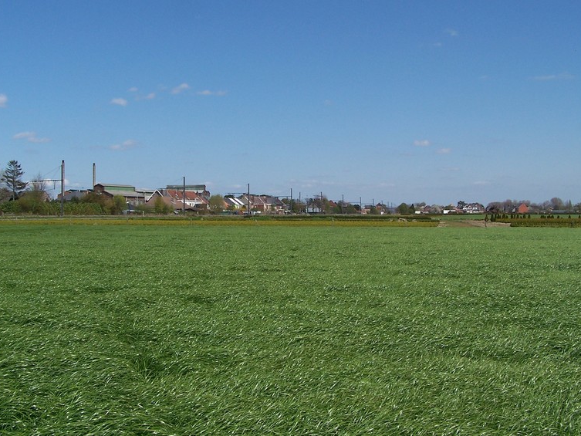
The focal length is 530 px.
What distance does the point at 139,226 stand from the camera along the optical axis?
165ft

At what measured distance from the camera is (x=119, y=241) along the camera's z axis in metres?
25.8

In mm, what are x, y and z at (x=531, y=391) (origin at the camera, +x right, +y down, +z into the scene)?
(2190, 1580, 4770)

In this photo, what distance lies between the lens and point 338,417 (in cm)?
415

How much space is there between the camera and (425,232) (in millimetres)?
40790

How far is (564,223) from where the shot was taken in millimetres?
61398

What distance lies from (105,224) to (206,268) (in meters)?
43.2

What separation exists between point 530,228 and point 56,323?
52325 mm

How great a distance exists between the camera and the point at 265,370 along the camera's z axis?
17.0 ft

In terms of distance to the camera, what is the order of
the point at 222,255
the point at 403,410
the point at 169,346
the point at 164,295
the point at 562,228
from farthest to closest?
the point at 562,228, the point at 222,255, the point at 164,295, the point at 169,346, the point at 403,410

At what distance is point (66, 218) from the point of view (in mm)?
61103

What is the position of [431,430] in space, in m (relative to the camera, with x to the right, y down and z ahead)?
(1.07, 1.61, 3.99)

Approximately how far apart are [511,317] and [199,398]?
17.5 feet

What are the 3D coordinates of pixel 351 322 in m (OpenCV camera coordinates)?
(0.83, 1.44, 7.19)

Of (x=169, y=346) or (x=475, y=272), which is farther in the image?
(x=475, y=272)

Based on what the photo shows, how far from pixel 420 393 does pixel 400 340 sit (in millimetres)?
1693

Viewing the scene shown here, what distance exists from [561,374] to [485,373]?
0.77 m

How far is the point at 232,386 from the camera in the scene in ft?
15.6

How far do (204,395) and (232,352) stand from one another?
1.25m

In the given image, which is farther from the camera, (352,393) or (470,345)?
(470,345)

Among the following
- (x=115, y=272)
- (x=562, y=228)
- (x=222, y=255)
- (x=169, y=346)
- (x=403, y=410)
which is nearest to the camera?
(x=403, y=410)

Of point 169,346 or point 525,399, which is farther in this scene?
point 169,346

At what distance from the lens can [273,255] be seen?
18.3 meters
